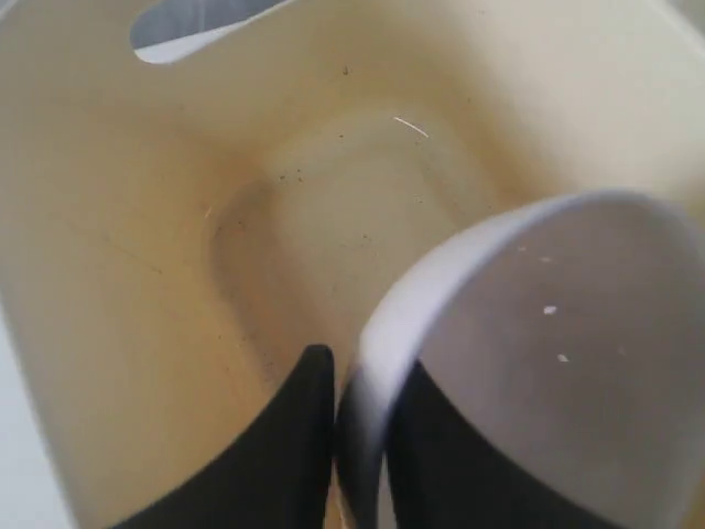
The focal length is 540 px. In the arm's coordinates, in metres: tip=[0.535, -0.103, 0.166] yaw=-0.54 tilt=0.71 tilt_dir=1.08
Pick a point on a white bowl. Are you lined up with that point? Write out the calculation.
White bowl: pixel (573, 332)
Spot straight below the gripper: (358, 384)
Error right in the picture ≈ 0.063 m
Error up in the picture ≈ 0.019 m
Picture right, in the arm's axes = (cos(yaw), sin(yaw)) = (cos(-0.54), sin(-0.54)) = (0.858, -0.514)
Picture up, in the arm's axes = (-sin(yaw), cos(yaw)) = (0.514, 0.858)
Move = error right * picture right + error up * picture up = 0.063 * (0.858, -0.514) + 0.019 * (0.514, 0.858) = (0.064, -0.016) m
Goal = tip + move = (0.535, -0.103) + (0.064, -0.016) = (0.599, -0.119) m
Length of the move = sqrt(0.064^2 + (-0.016)^2) = 0.066 m
Lined up (within 0.02 m)? 0.066 >= 0.02, so no
